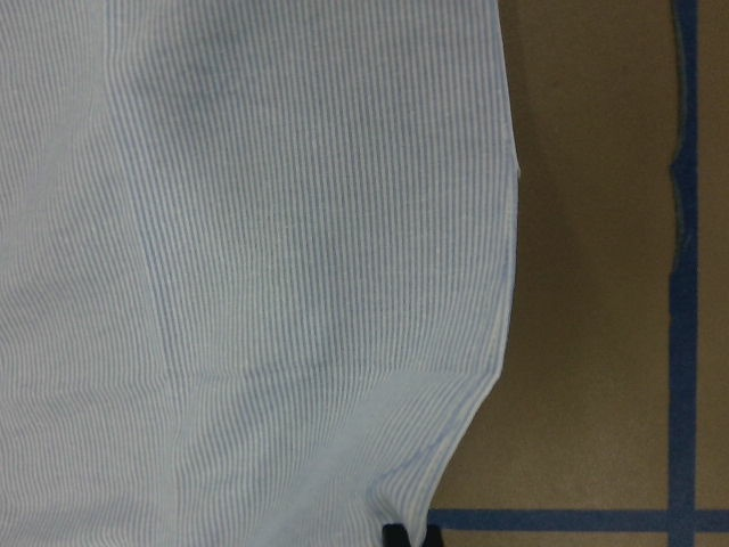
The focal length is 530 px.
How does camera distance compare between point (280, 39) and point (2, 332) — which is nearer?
point (280, 39)

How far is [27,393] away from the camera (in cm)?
23.8

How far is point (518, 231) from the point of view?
0.20m

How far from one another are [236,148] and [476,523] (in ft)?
0.60

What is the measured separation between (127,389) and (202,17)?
156 mm

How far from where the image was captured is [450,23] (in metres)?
0.19

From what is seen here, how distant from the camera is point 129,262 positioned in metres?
0.22

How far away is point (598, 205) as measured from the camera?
0.20 meters

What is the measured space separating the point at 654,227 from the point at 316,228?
126 millimetres

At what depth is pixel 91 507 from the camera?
0.801 ft

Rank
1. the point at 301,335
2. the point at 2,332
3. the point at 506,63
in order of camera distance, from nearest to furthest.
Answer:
1. the point at 506,63
2. the point at 301,335
3. the point at 2,332

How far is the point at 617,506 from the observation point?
212 millimetres

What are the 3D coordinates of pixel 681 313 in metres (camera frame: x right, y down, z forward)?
(0.118, 0.016, 0.196)

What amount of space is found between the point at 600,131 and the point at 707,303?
2.96 inches

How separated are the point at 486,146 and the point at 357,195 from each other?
0.170 ft

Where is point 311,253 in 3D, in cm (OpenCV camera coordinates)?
(-2.2, -0.7, 20.9)

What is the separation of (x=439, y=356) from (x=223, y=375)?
90mm

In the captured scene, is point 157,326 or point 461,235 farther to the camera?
point 157,326

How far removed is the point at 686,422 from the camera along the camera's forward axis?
0.20 m

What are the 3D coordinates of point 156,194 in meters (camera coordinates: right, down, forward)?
(-0.083, -0.031, 0.210)

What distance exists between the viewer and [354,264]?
0.21 meters

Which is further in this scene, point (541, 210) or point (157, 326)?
point (157, 326)

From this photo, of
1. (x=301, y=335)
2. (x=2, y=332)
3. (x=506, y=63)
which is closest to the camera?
(x=506, y=63)
